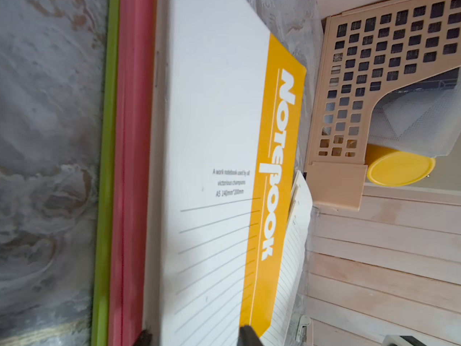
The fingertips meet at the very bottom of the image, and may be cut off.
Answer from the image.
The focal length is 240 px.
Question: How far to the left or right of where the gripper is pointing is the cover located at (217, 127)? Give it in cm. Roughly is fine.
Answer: 1 cm to the right.

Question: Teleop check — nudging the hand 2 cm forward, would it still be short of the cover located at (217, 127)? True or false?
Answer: True.

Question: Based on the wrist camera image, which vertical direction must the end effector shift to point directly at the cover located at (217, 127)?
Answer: Up.

